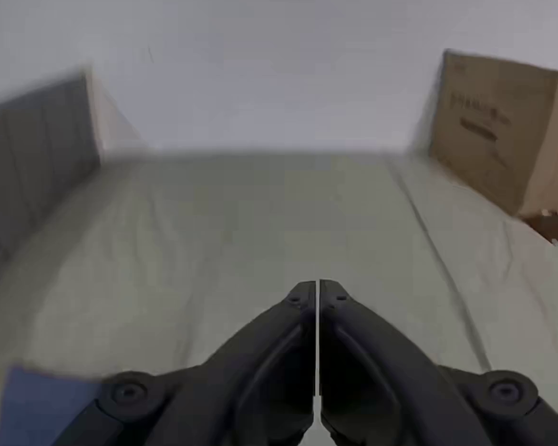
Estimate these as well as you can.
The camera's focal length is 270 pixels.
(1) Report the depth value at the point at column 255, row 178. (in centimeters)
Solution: roughly 105.0 cm
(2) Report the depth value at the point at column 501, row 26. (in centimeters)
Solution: roughly 75.6 cm
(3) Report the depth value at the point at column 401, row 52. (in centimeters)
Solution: roughly 88.6 cm
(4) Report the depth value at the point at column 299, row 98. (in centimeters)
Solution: roughly 99.5 cm
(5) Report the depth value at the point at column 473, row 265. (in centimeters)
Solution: roughly 56.9 cm
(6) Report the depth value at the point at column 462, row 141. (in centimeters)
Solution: roughly 88.8 cm
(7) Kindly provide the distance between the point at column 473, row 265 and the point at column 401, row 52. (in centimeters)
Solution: roughly 88.7 cm
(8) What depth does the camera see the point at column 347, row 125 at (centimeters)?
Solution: roughly 106.5 cm
